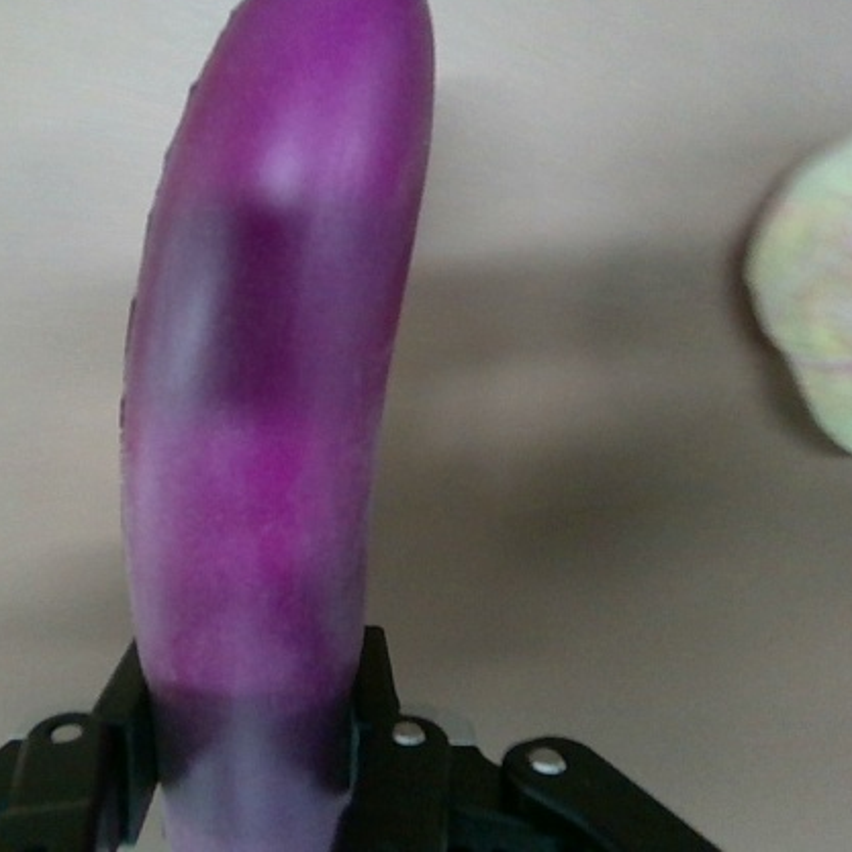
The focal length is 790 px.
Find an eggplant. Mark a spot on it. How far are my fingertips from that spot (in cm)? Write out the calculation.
Where the fingertips would meet: pixel (259, 669), depth: about 16.4 cm
Eggplant: pixel (282, 223), depth: about 8.7 cm
Ahead = object depth - fingertip depth = 8.7 - 16.4 = -7.7 cm
Right of the fingertips: about 0.7 cm
Down from the fingertips: about -7.8 cm
Distance = sqrt(ahead^2 + right^2 + down^2) = sqrt((-7.7)^2 + 0.7^2 + (-7.8)^2) = 11.0 cm
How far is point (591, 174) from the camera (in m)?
0.189
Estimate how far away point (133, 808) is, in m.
0.127
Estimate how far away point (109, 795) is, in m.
0.109
